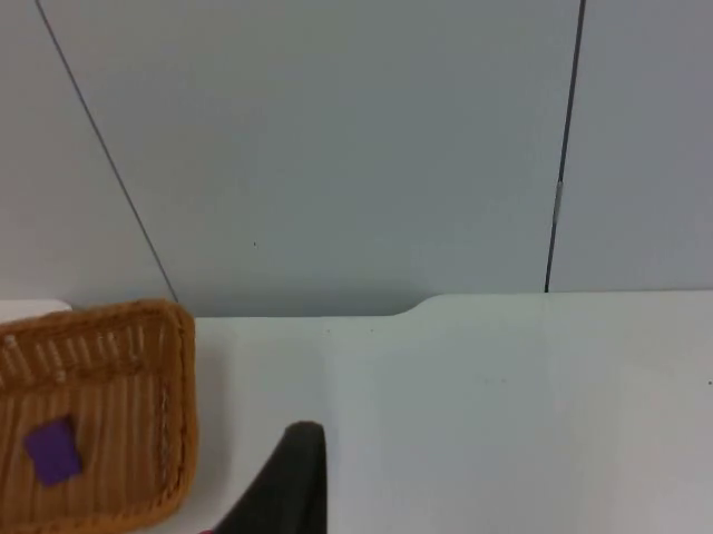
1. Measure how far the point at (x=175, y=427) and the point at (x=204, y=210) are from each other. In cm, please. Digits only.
21.5
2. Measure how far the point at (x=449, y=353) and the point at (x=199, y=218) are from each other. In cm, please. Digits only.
28.1
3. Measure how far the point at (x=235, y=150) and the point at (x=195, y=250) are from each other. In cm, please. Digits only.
14.6
